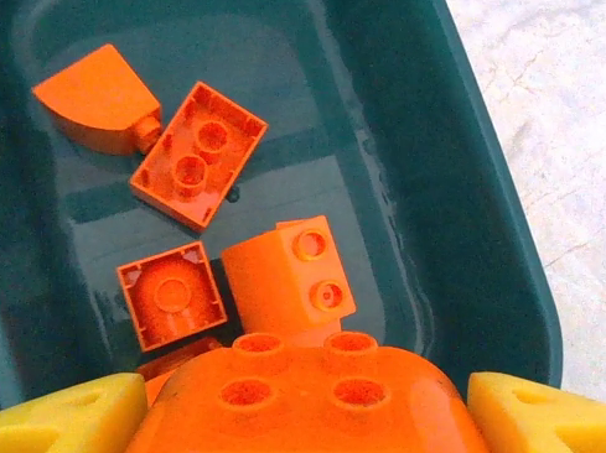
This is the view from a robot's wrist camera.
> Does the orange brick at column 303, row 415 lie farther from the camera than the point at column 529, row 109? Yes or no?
no
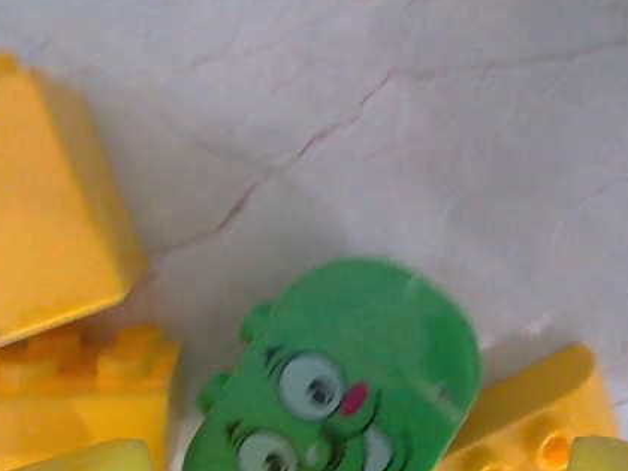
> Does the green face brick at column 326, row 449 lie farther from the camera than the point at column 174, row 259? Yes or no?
no
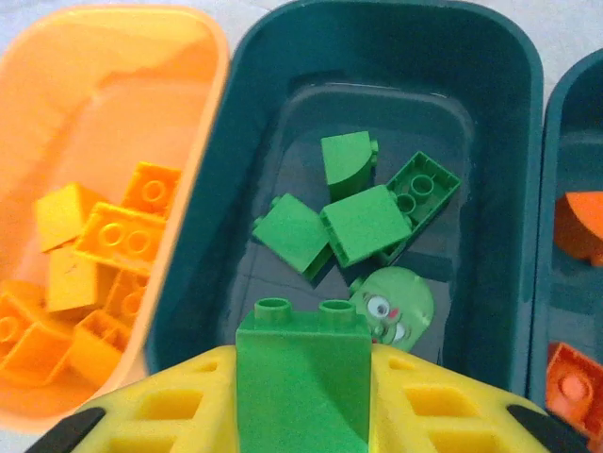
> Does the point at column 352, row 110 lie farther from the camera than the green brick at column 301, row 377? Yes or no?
yes
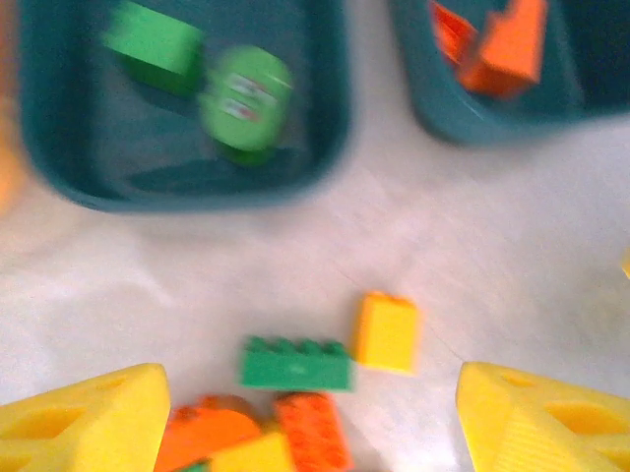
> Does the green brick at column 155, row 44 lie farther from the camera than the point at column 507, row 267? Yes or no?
no
